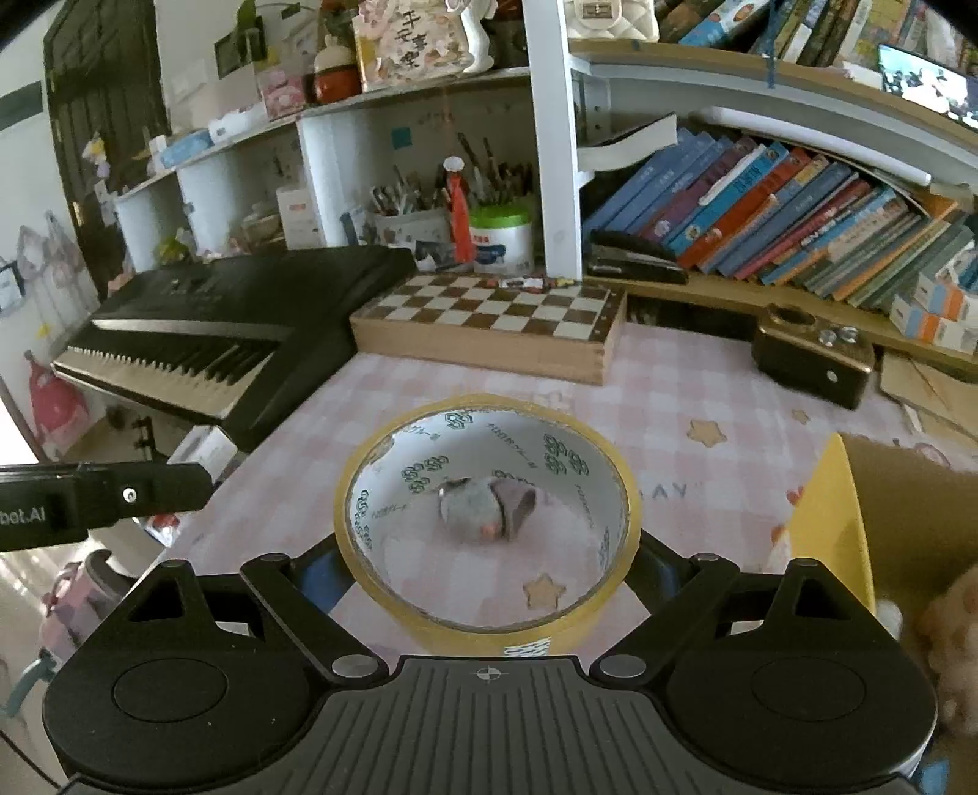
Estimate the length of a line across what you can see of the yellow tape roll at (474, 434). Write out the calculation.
Actual span ≈ 7.6 cm
Edges: (334, 525), (640, 525)
Span in pixels = 640 − 334 = 306 px
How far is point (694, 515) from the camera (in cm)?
29.2
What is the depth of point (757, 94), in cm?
41.3
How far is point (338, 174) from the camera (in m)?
0.664
